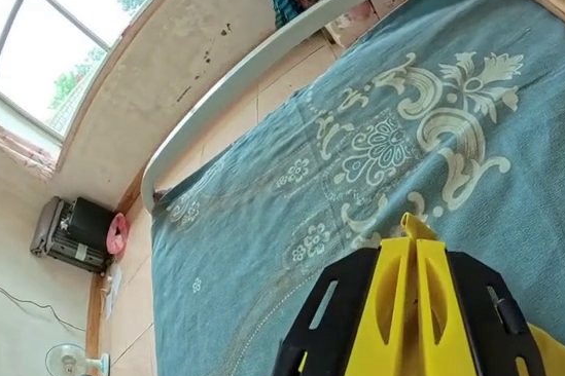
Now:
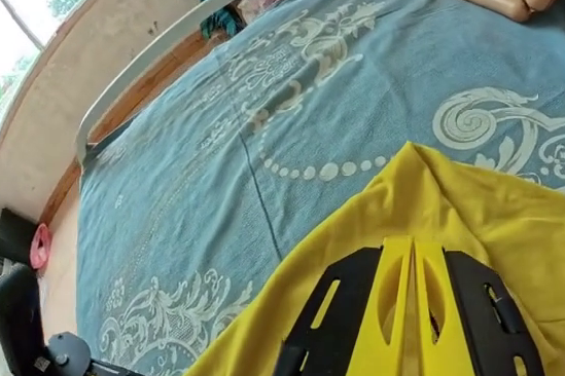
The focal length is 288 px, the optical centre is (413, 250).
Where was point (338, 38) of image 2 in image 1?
[467, 118]
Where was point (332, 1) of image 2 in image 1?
[446, 43]
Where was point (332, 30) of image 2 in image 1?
[456, 98]
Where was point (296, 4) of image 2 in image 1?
[397, 39]
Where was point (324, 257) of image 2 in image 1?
out of view
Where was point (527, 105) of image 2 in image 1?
out of view
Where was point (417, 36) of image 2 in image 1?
out of view
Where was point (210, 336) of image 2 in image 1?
out of view
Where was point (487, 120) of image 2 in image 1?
out of view
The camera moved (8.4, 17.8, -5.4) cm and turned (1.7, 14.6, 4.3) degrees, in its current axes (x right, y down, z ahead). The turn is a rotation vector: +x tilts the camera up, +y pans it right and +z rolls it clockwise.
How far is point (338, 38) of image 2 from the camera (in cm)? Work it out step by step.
In image 1: (467, 118)
Lens distortion: too large to triangulate
Depth by eye ≈ 35.2 cm
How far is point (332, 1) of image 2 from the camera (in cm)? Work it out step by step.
In image 1: (446, 43)
Lens distortion: too large to triangulate
Depth by eye ≈ 40.1 cm
